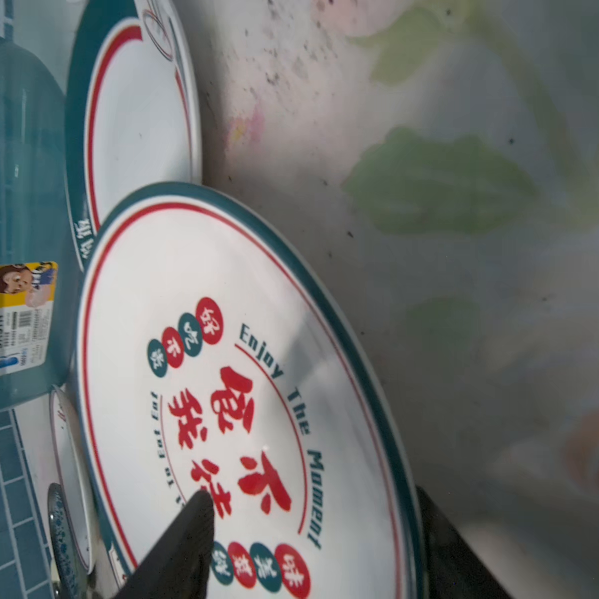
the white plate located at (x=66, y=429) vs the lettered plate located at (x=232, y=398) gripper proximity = lettered plate
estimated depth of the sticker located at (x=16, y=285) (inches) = 11.2
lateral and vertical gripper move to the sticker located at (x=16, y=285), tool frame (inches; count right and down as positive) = -9.5, 0.9
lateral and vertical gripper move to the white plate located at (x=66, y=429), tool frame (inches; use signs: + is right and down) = -11.0, 8.4
